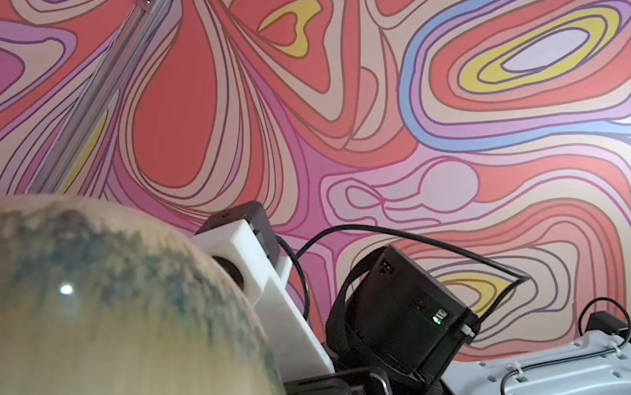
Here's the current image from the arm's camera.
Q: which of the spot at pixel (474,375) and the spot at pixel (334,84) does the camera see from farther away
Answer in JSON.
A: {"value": "spot at pixel (334,84)"}
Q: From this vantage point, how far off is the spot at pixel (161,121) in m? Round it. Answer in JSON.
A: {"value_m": 0.72}
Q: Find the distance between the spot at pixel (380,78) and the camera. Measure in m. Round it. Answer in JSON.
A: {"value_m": 0.69}
